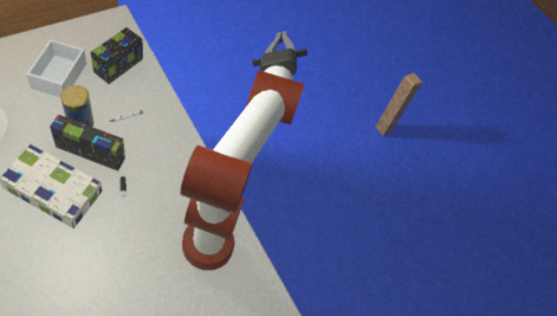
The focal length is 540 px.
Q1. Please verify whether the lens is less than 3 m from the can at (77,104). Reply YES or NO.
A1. YES.

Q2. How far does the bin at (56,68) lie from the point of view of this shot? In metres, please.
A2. 1.38

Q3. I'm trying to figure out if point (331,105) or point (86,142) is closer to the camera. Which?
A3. point (86,142)

